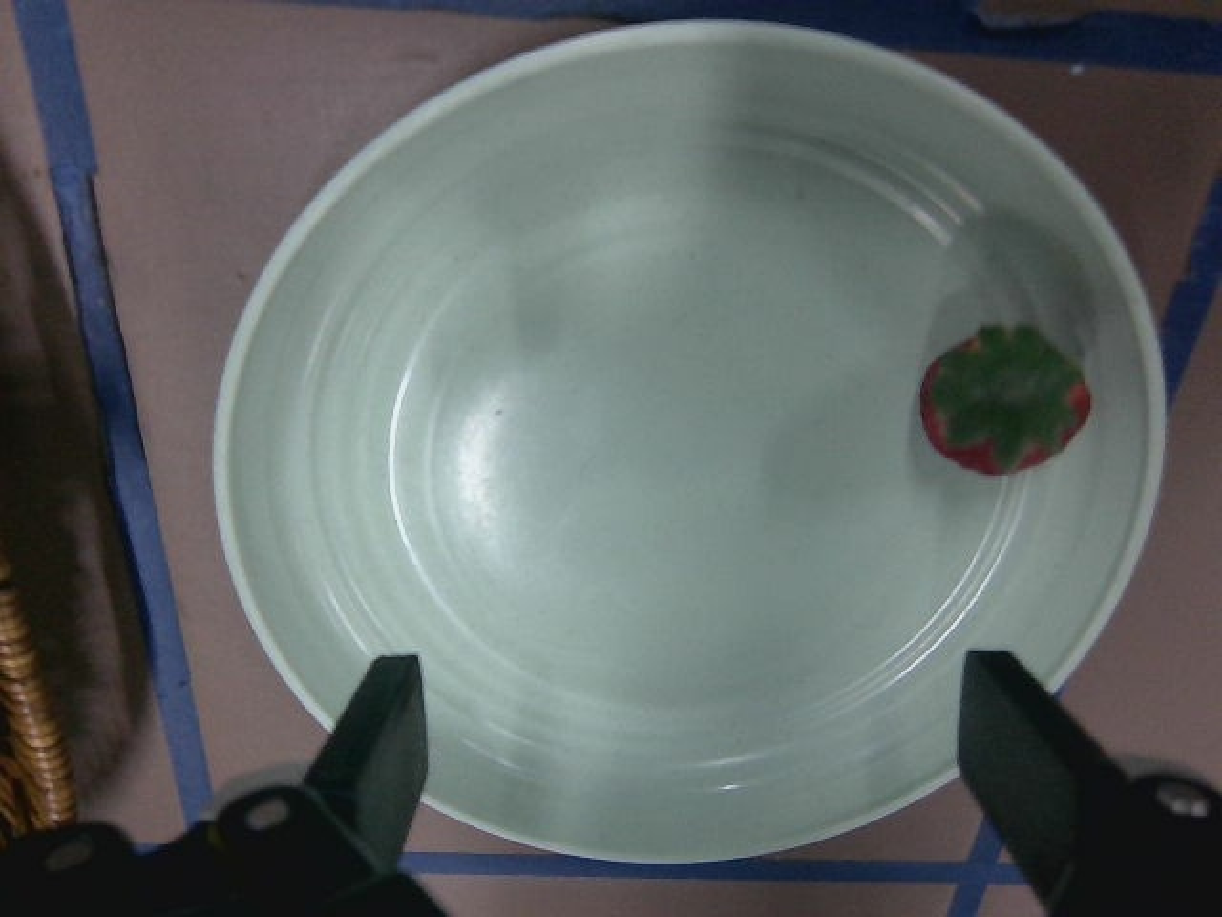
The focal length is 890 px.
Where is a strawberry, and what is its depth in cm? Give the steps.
Location: (1003, 396)
Endpoints: (934, 447), (1066, 359)
Size in the image = sqrt((1066 - 934)^2 + (447 - 359)^2) = 159 px
Physical size ≈ 3.1 cm
Distance from the camera = focal length * physical size / size in the image = 890 * 3.1 / 159 = 17.4 cm
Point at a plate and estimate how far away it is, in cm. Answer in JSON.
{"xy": [569, 438], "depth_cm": 20.0}
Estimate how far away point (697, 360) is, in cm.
19.3
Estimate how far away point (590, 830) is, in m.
0.23
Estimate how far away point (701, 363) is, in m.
0.19
